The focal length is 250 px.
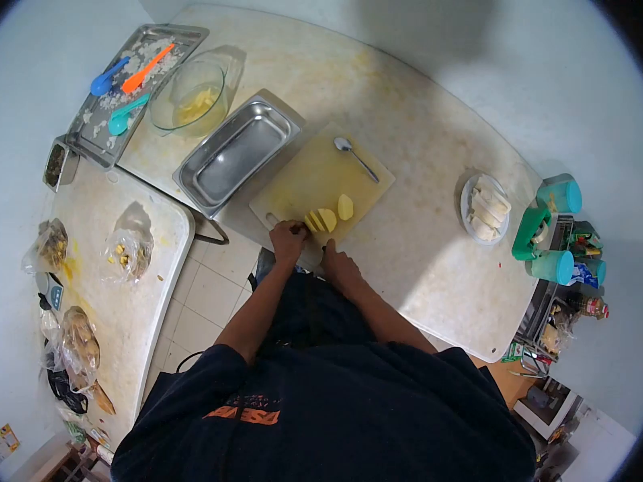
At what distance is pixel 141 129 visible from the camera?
598 millimetres

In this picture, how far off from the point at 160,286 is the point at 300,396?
0.56 metres

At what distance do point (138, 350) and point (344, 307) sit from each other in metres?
0.73

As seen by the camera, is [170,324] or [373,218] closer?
[373,218]

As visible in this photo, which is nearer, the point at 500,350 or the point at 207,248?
the point at 500,350

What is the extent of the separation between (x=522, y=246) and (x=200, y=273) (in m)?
1.64

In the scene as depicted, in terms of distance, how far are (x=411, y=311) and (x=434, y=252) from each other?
18.7cm

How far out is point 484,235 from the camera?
663 mm

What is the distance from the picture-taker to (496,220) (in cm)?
65.2

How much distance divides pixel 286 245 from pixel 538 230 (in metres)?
0.83

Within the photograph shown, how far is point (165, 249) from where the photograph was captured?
24.16 inches

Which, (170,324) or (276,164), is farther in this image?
(170,324)

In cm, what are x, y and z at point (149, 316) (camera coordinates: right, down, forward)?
(-54.2, 23.6, 61.9)

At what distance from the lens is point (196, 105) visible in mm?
583

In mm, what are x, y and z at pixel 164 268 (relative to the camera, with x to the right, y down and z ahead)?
(-460, 78, 619)

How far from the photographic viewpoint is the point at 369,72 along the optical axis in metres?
0.65

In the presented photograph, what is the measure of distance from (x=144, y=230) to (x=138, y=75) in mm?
600

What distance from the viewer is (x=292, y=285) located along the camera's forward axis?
21.71 inches

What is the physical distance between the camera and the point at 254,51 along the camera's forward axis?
615mm

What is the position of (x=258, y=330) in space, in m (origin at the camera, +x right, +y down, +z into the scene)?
(-0.107, 0.155, 0.399)

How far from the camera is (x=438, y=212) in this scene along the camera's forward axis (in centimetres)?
68.1
